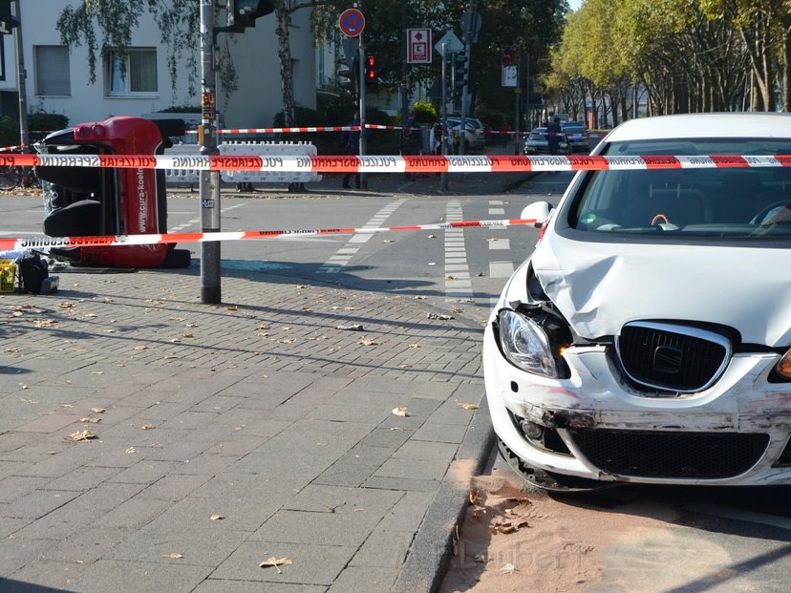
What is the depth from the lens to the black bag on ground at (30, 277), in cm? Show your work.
Edge pixels: (32, 255), (32, 294)
Physical span parallel to the image plane ~ 34.6 cm
Span in the image = 294 - 255 = 39 px
Focal length ~ 1140 px
Depth = focal length * physical span / span in the image = 1140 * 34.6 / 39 = 1011.4 cm
